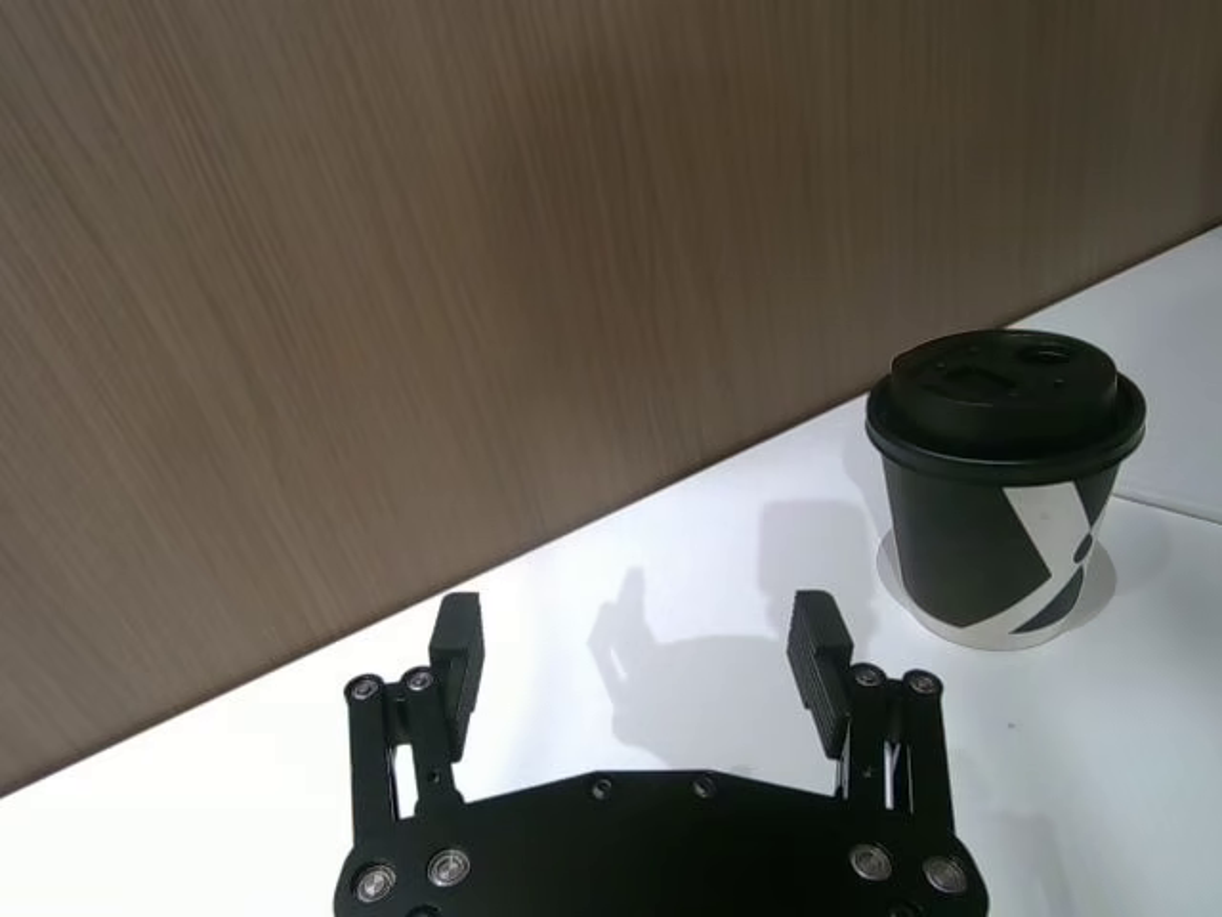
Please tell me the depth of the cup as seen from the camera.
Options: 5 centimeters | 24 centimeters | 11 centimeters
24 centimeters
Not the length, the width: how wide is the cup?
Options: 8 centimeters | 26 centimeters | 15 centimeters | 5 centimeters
8 centimeters
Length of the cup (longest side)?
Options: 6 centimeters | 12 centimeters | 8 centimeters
12 centimeters
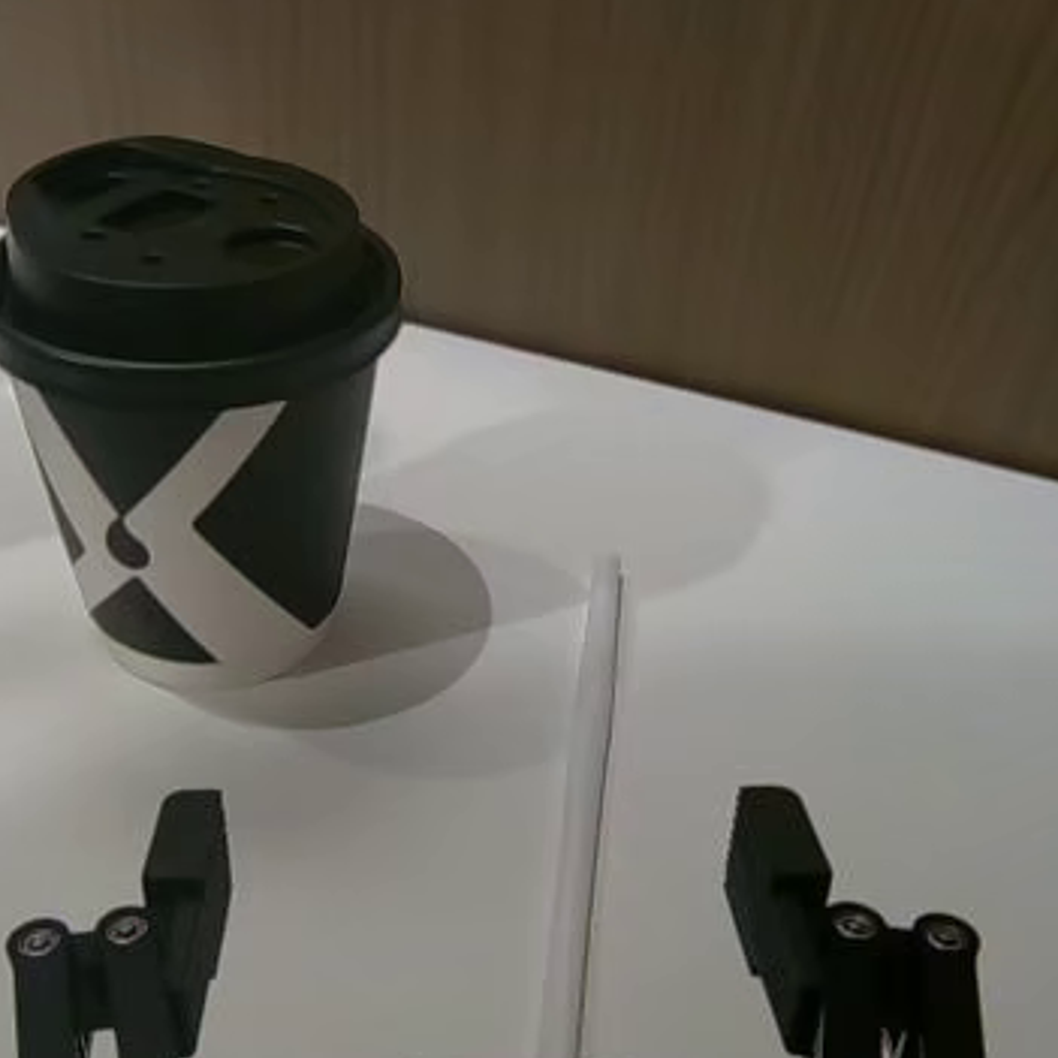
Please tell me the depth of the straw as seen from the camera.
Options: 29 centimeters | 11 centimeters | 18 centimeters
29 centimeters
